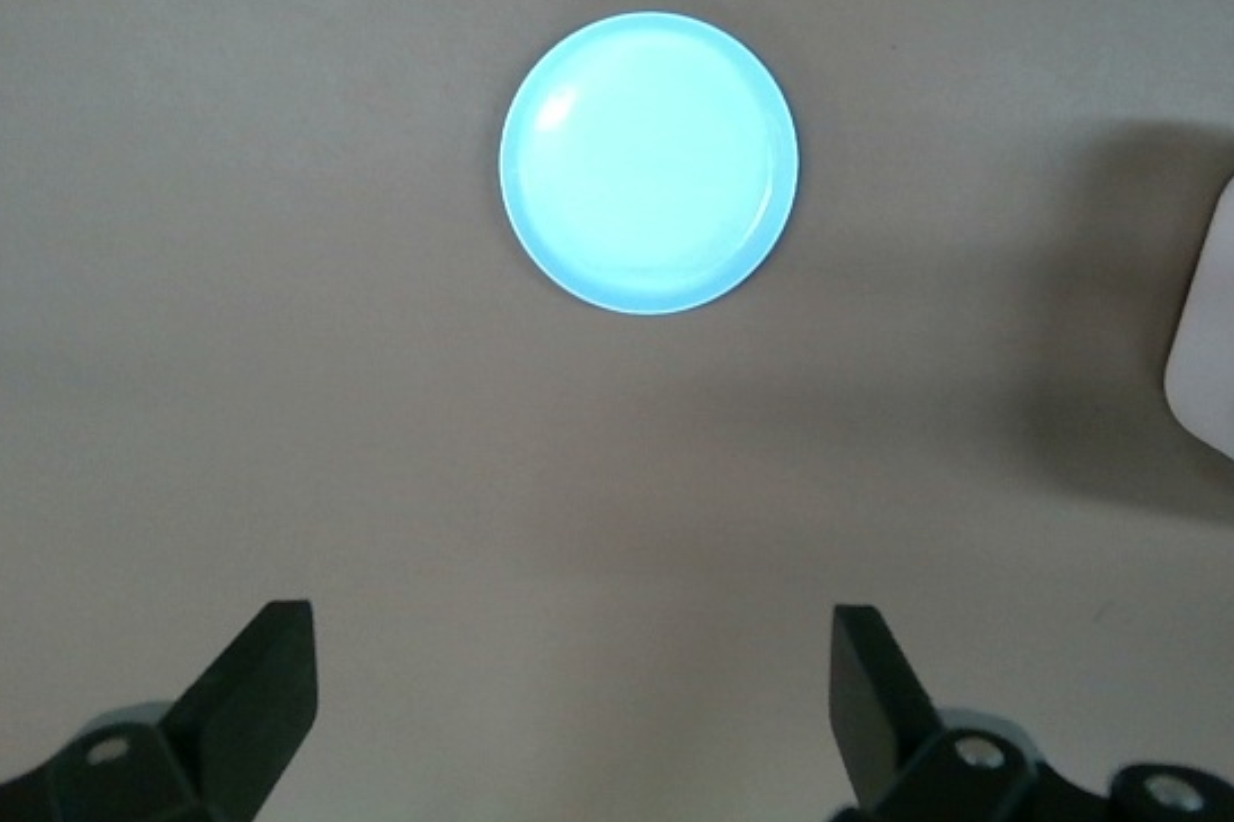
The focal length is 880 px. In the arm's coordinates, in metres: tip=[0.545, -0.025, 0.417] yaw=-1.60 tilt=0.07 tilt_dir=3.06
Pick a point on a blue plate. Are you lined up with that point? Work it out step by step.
Blue plate: at (648, 148)
Spot straight below the gripper: (614, 318)
Error right in the picture ≈ 0.024 m
Error up in the picture ≈ 0.111 m
Picture right, in the arm's axes = (cos(yaw), sin(yaw)) = (cos(-1.60), sin(-1.60)) = (-0.029, -1.000)
Picture up, in the arm's axes = (-sin(yaw), cos(yaw)) = (1.000, -0.029)
Move = error right * picture right + error up * picture up = 0.024 * (-0.029, -1.000) + 0.111 * (1.000, -0.029) = (0.110, -0.027) m
Goal = tip + move = (0.545, -0.025) + (0.110, -0.027) = (0.655, -0.052) m
Length of the move = sqrt(0.110^2 + (-0.027)^2) = 0.113 m
Lined up (within 0.02 m)? 0.113 >= 0.02, so no
